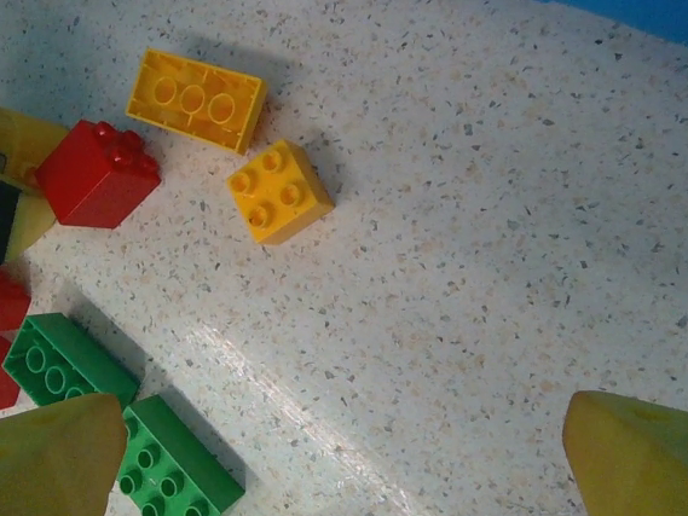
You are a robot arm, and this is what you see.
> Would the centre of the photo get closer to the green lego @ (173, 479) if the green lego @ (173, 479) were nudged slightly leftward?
no
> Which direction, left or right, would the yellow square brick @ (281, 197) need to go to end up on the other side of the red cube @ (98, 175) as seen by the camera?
left
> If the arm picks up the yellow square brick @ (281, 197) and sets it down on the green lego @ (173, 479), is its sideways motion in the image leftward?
yes
